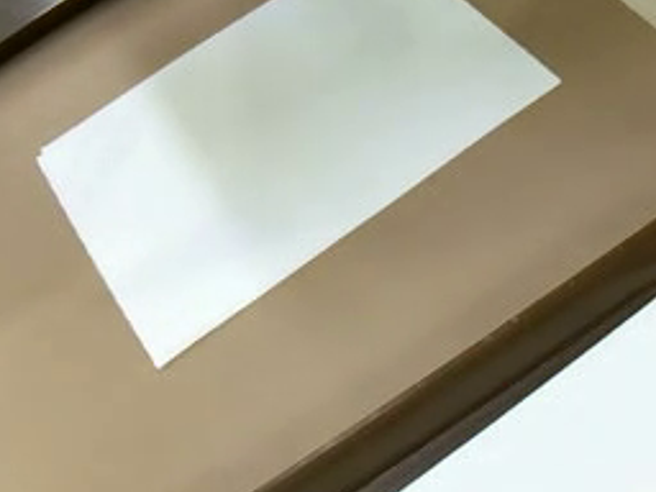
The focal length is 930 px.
What's the end-to-end length of the paper at 303,116? Measure in millimeters. approximately 297 mm
